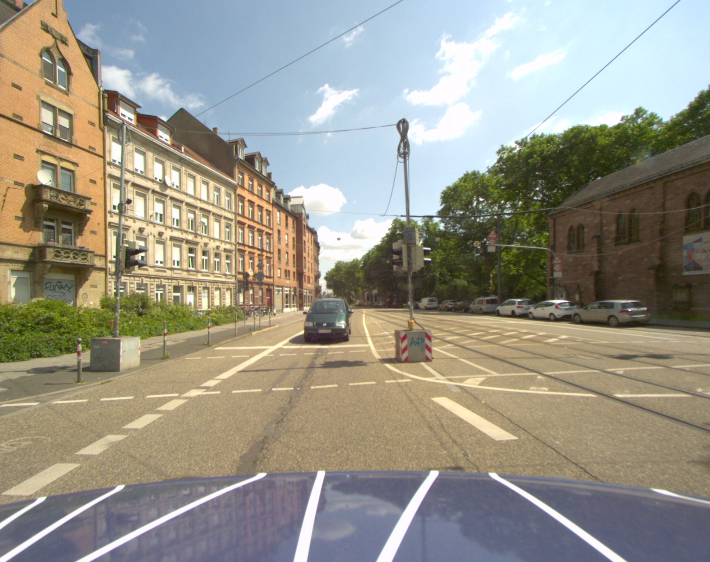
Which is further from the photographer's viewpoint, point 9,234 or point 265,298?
point 265,298

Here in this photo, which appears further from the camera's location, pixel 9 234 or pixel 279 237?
pixel 279 237

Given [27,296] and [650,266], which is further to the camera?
[650,266]

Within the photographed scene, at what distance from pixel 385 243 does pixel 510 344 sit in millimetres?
70900

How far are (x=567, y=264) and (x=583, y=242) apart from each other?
2234 mm

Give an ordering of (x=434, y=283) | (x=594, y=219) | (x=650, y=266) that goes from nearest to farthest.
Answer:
(x=650, y=266)
(x=594, y=219)
(x=434, y=283)

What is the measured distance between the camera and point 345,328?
13111 millimetres

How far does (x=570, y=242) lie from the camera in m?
33.3

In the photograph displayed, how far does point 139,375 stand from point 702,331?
23021 mm

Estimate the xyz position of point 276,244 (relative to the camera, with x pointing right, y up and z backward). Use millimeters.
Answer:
(-11260, 5031, -46043)

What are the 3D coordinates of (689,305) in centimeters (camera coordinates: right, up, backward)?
(2126, -166, -2386)

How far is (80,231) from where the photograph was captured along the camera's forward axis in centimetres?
2000

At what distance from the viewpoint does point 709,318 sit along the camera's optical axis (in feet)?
68.0

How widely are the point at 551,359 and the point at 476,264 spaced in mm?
43236

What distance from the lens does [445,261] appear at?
56631mm

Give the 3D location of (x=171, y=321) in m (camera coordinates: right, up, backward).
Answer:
(-9.65, -2.11, -16.38)

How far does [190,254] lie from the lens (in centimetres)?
2983

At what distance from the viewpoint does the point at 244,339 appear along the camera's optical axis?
48.1ft

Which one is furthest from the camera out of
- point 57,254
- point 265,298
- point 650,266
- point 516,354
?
point 265,298

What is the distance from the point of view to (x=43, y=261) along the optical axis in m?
17.2

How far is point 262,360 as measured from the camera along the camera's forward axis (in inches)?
371

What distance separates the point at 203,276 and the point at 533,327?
27279 millimetres

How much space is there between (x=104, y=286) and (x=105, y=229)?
154 inches
